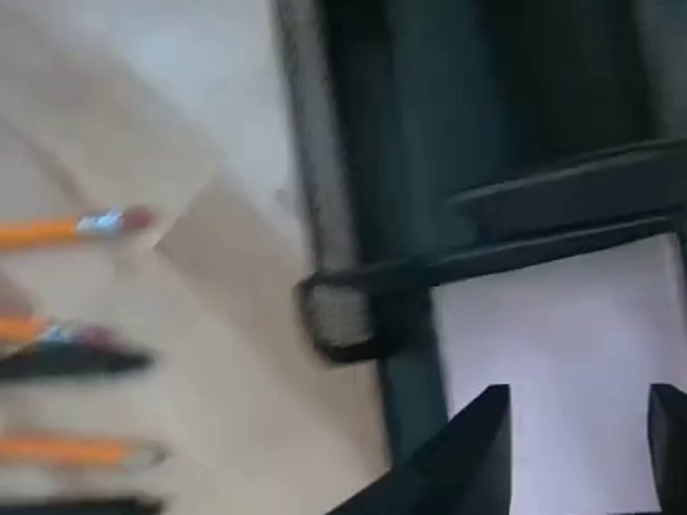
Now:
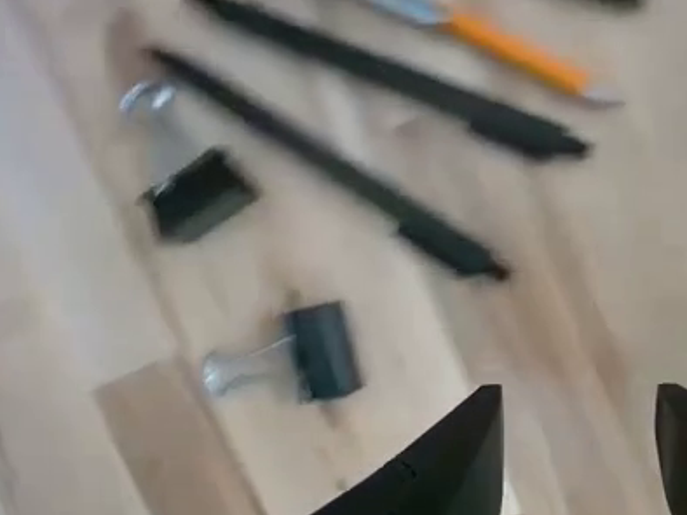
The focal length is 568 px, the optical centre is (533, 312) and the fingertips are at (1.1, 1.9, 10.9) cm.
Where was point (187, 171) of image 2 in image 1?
out of view
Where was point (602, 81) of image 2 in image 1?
[151, 439]
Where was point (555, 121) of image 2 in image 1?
[127, 493]
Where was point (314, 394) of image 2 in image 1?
out of view
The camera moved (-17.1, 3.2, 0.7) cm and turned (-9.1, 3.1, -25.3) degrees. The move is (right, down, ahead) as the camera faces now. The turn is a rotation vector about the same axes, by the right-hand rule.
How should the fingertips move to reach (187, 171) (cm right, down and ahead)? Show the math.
Match in image 1: out of view, so can't triangulate
Depth ≈ 19.0 cm
Right of the camera = (x - centre x) × depth / focal length = (187 - 533) × 19.0 / 568 = -11.6 cm
Down from the camera = (y - centre y) × depth / focal length = (171 - 312) × 19.0 / 568 = -4.7 cm
From the fingertips = (right, down, depth) - fingertips = (-11.6, -4.7, 19.0) - (1.1, 1.9, 10.9) = (-12.7, -6.6, 8.1) cm
Would the fingertips close on that exact spot? no
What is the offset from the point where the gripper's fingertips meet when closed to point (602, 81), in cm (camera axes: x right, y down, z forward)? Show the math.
Match in image 1: (151, 439)
Lens distortion: small
Corrected for the turn = (151, 439) rotated by (9.1, -3.1, 25.3) degrees = (106, 165)
Parallax in x = 106 - 602 = -496 px
Pixels from centre = 106 - 533 = -427 px
Depth = (focal length × move right - pixels from centre × move ahead) / parallax = (568 × (-17.1) - (-427) × 0.7) / (-496) = (-9712.8 - (-298.9)) / (-496) = -9413.9 / (-496) = 19.0 cm
Right of the camera = (x - centre x) × depth / focal length = (602 - 533) × 19.0 / 568 = 2.3 cm
Down from the camera = (y - centre y) × depth / focal length = (81 - 312) × 19.0 / 568 = -7.7 cm
From the fingertips = (right, down, depth) - fingertips = (2.3, -7.7, 19.0) - (1.1, 1.9, 10.9) = (1.2, -9.6, 8.1) cm
Would the fingertips close on that exact spot? no
